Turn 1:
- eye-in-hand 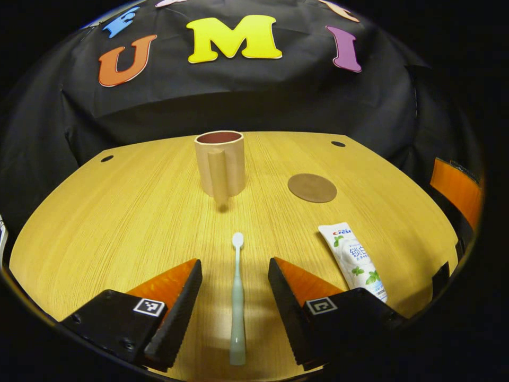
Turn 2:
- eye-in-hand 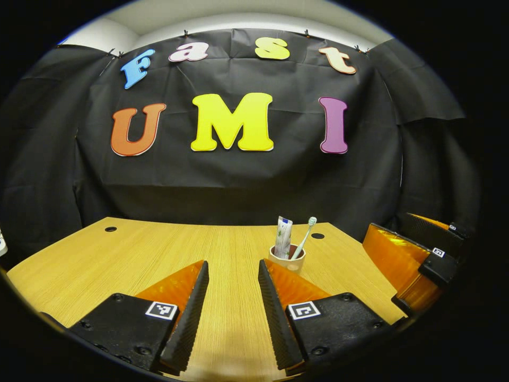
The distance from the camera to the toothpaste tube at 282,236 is 28.0 cm.
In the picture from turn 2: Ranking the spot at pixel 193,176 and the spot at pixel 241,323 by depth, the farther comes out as the spot at pixel 193,176.
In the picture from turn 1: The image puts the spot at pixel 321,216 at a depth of 22.4 cm.
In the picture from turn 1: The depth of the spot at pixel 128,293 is 6.7 cm.
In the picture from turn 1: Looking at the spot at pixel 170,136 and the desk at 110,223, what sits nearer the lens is the desk at 110,223.
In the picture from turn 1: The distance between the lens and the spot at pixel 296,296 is 8.3 cm.
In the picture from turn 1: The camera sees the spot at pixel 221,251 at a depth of 17.2 cm.
